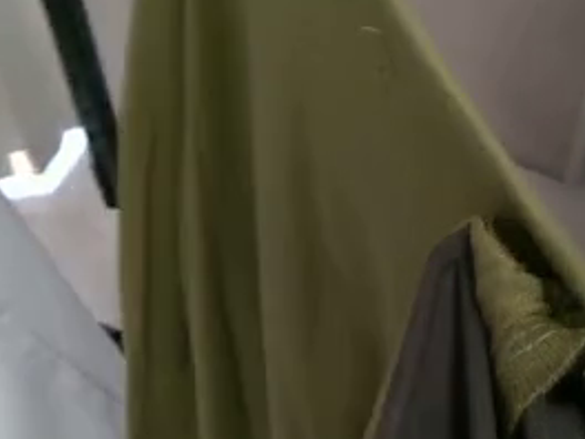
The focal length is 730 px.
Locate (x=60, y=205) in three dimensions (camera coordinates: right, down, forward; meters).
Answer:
(-0.464, -0.026, 1.592)

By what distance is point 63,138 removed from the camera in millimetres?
1662

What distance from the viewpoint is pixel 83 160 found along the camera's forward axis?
167.5cm

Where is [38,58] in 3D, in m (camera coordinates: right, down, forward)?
(-0.480, -0.309, 1.528)

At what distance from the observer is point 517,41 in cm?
151.6

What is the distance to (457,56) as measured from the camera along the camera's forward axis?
1.604m

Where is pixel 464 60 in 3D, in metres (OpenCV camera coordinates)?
(0.388, -0.356, 1.603)

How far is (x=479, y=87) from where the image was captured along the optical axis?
1610 mm

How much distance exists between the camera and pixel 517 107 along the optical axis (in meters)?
1.597

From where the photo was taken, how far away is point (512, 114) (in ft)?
5.280

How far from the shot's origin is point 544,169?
1625 mm

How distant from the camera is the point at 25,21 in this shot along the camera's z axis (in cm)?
147.3
